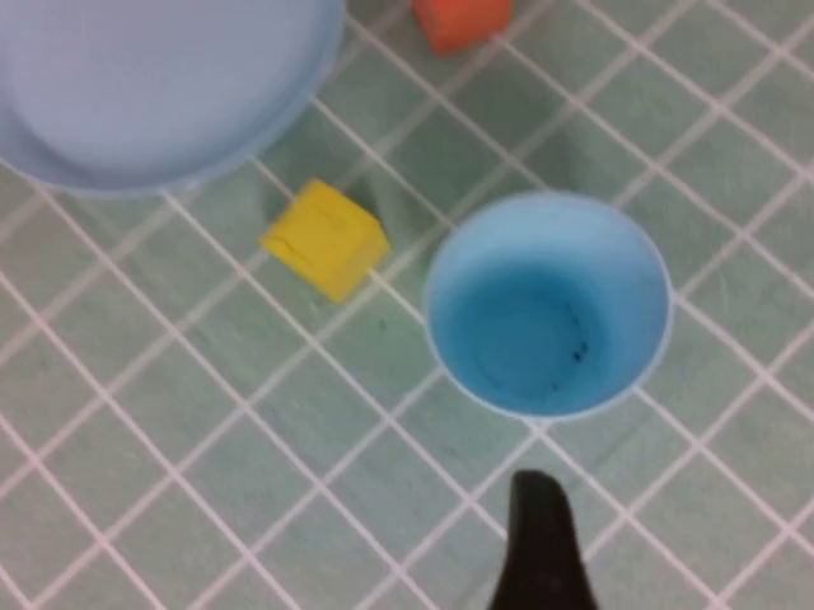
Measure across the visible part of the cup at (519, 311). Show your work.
Real size ≈ 7.8 cm
Endpoints: (427, 331), (669, 280)
Apparent size = √((669 - 427)² + (331 - 280)²) = 247 px
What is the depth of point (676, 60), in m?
0.350
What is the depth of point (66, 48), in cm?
36.7
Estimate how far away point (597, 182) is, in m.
0.340
